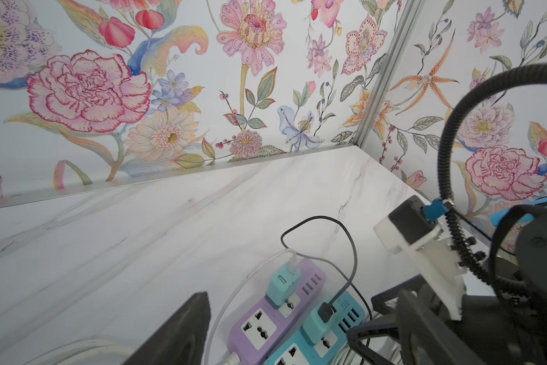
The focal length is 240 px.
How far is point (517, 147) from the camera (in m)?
0.57
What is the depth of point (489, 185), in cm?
62.7
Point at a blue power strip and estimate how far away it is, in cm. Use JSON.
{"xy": [296, 358], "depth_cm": 27.6}
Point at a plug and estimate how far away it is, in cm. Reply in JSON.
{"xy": [284, 279], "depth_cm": 30.4}
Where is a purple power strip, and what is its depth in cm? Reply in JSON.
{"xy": [266, 321], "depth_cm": 30.0}
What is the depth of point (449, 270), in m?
0.20
